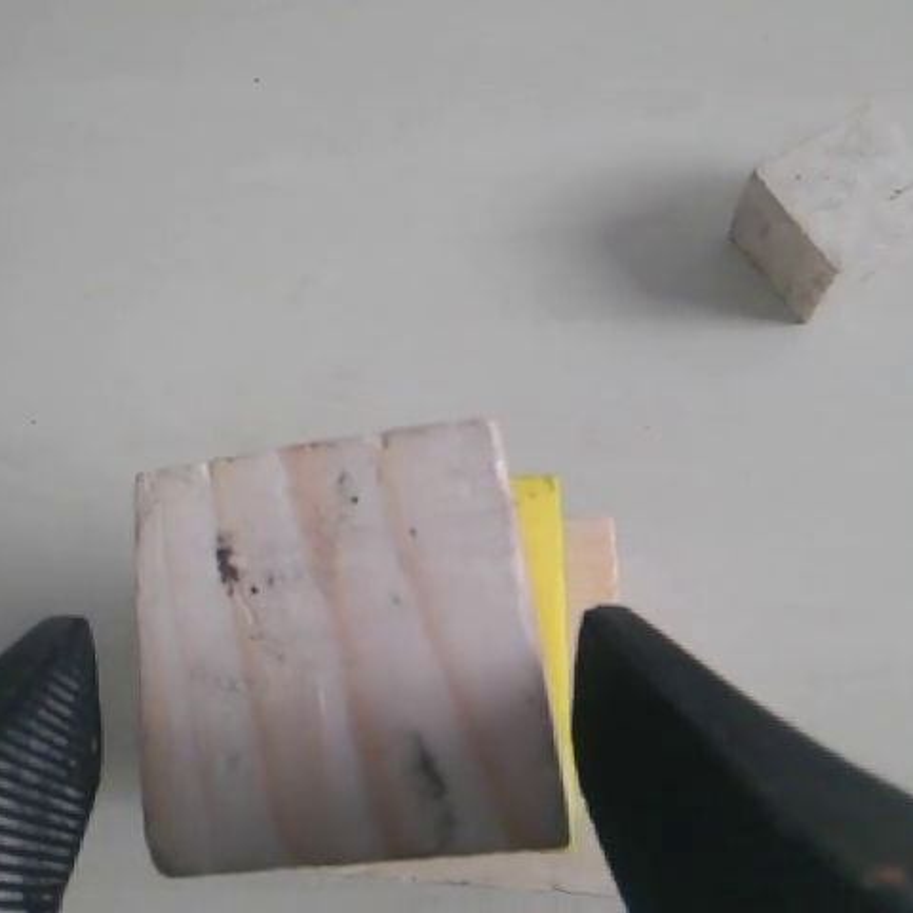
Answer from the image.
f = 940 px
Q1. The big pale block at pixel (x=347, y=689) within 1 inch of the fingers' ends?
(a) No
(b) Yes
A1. (b) Yes

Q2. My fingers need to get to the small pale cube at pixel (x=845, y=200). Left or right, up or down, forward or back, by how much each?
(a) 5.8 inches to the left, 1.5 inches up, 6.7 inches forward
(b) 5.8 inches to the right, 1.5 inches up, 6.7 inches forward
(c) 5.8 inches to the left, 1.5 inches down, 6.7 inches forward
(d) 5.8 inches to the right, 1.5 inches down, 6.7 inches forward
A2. (b) 5.8 inches to the right, 1.5 inches up, 6.7 inches forward

